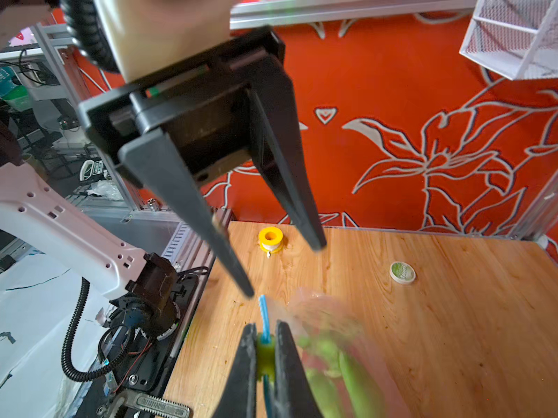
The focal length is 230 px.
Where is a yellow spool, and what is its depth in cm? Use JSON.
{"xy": [270, 237], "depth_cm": 57.8}
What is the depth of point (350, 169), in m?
0.553
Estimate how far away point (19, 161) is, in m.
0.266
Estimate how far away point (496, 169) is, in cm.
49.6
